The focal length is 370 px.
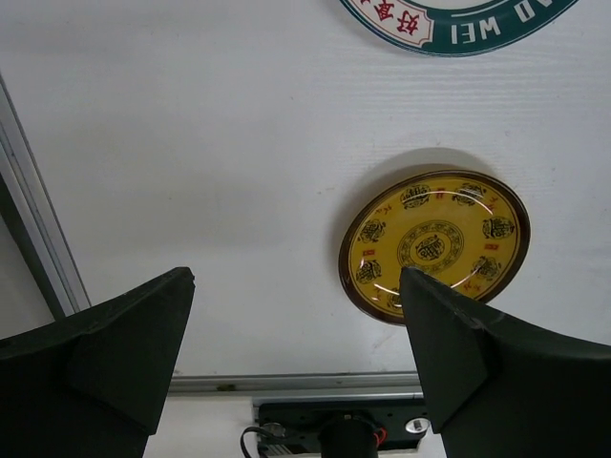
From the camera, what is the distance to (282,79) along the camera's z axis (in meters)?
0.234

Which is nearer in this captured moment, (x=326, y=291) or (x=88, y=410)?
(x=88, y=410)

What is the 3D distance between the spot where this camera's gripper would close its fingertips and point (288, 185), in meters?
0.135

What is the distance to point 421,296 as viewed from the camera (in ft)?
0.391

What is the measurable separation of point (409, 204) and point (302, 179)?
83mm

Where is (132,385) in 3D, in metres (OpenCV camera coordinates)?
(-0.047, 0.041, 0.100)

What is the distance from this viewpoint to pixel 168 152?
256mm

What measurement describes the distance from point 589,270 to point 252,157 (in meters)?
0.310

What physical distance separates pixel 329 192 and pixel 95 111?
0.166 m

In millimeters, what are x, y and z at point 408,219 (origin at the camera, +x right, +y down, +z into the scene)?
(77, -11, 288)

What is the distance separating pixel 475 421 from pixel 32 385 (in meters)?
0.088

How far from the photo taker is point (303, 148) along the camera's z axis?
25.9cm

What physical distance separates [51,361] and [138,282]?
0.871 feet

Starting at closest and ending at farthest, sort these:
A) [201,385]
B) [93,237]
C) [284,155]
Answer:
[284,155], [93,237], [201,385]

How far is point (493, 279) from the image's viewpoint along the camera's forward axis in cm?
31.6

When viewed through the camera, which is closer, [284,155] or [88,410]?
[88,410]

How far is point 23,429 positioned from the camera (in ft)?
0.212

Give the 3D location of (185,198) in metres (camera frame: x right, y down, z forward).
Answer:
(-0.091, -0.026, 0.276)

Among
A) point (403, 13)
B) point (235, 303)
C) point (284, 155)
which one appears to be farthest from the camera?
point (235, 303)

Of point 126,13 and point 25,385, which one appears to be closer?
point 25,385

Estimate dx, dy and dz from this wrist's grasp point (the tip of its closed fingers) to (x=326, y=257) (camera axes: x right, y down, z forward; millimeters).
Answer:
(21, 3, 160)

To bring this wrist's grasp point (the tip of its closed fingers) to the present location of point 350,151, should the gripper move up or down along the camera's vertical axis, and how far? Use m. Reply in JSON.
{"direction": "up", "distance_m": 0.074}

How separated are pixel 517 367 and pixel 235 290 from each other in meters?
0.280

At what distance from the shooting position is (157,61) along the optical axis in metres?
0.226

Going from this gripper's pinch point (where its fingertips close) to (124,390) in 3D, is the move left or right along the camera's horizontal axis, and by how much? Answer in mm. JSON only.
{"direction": "left", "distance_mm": 42}

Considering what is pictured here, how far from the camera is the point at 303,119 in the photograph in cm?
24.8

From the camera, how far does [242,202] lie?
27.9cm
